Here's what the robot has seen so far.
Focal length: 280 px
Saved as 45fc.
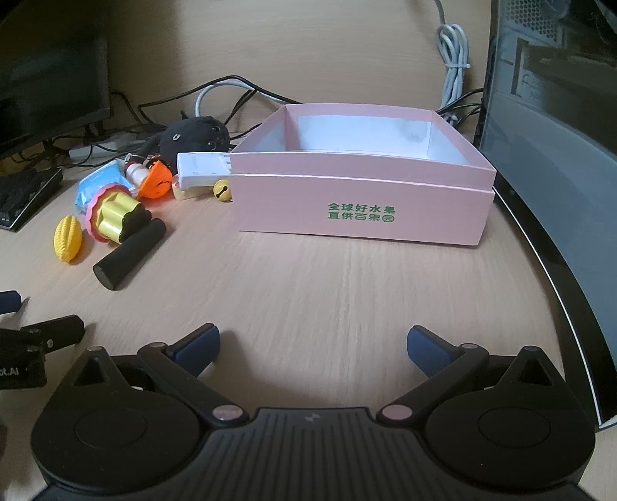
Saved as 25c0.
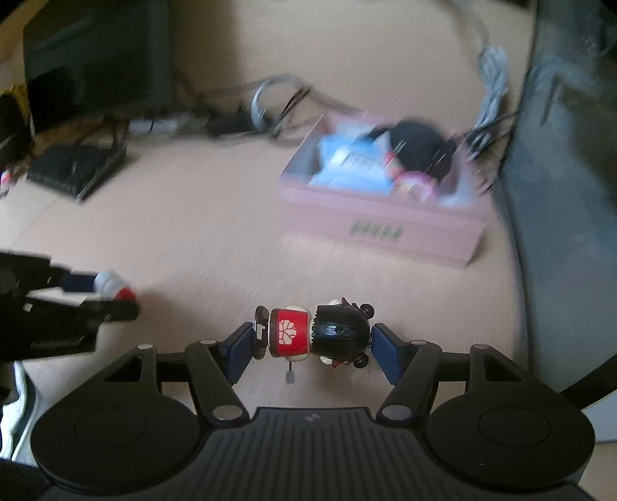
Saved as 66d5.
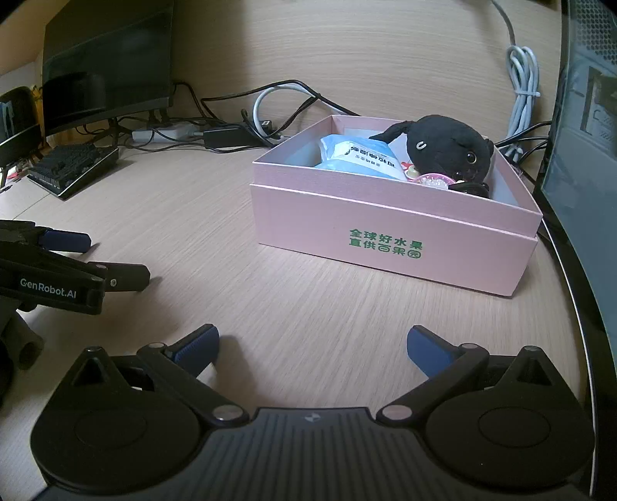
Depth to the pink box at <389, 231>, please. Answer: about 17.0cm
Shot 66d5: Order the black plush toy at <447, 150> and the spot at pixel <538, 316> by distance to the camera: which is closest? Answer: the spot at pixel <538, 316>
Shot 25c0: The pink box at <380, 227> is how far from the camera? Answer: about 25.0cm
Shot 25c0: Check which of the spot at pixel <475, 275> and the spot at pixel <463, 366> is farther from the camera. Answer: the spot at pixel <475, 275>
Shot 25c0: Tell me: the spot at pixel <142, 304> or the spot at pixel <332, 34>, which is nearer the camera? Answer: the spot at pixel <142, 304>
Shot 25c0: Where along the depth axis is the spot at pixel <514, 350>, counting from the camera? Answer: about 19.4cm
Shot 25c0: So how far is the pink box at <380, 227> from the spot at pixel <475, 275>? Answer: about 11.0cm
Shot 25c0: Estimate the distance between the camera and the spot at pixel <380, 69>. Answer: about 36.9cm
